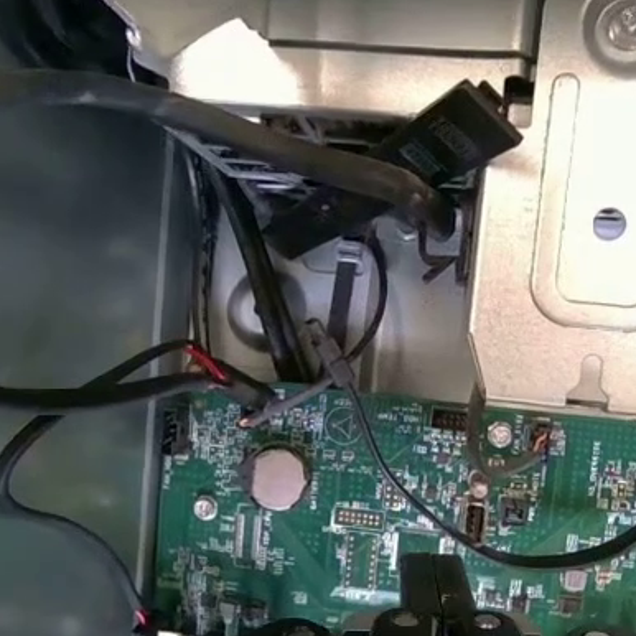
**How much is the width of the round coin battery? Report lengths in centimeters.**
approximately 2 cm

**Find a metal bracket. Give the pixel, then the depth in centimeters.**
[605, 241], 12 cm

